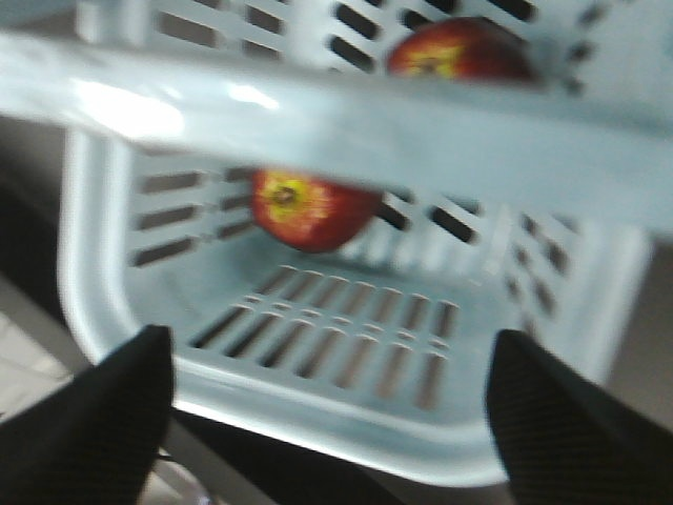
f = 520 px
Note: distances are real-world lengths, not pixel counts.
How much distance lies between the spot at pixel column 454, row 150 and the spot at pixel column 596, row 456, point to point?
Approx. 5.2 centimeters
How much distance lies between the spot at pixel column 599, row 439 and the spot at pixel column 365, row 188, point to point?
Approx. 18.8 centimeters
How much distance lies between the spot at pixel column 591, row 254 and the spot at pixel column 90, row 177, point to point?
Approx. 18.2 centimeters
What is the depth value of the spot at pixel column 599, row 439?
Approx. 8.1 centimeters
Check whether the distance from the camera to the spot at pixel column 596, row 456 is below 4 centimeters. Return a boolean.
False
